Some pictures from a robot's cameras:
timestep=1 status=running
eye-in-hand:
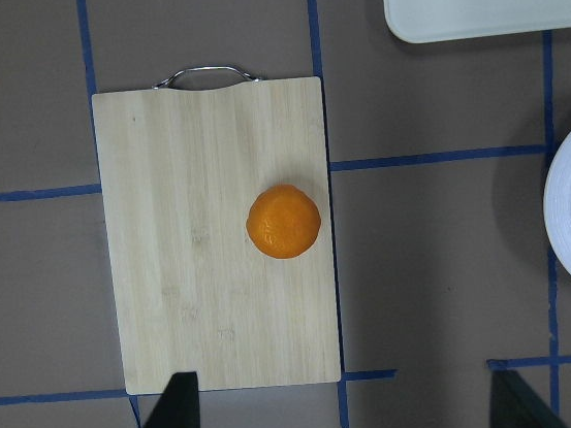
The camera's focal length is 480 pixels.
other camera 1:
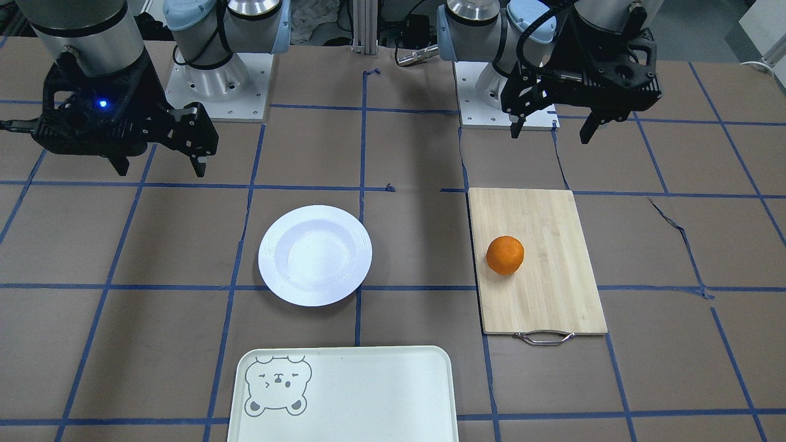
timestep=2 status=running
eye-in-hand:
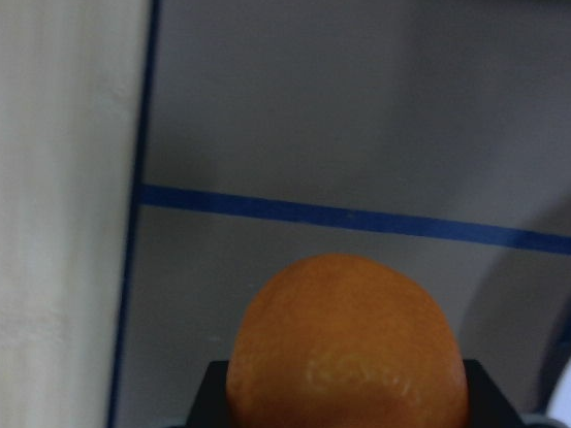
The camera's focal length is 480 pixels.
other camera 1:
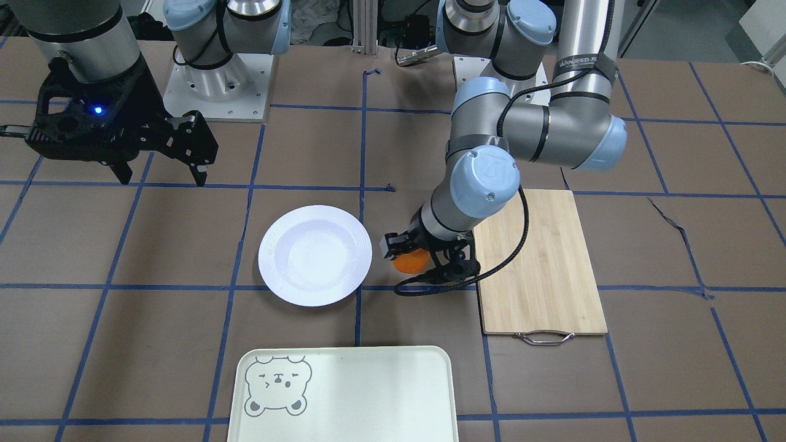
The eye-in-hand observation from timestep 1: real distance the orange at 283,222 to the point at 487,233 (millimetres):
235
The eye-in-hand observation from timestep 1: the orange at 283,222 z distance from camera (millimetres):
446
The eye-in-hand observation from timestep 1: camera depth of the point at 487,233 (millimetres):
516
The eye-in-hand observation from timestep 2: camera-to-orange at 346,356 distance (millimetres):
125
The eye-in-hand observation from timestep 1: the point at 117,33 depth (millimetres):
509
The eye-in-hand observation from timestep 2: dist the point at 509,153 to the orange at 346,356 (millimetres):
145
